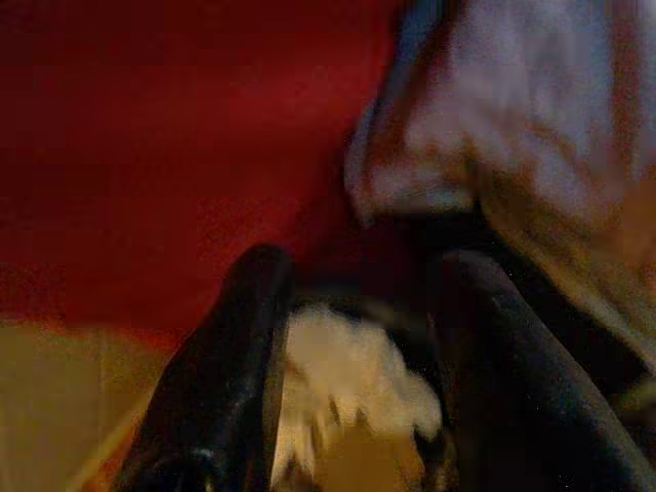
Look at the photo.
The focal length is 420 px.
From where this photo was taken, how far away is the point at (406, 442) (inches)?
~14.4 in

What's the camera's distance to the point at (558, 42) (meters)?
~0.231 m

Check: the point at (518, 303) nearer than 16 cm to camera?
yes

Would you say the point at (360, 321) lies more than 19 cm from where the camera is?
yes

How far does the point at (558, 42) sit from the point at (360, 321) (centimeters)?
~26.9 cm

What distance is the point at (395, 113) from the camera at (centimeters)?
~29.2 cm

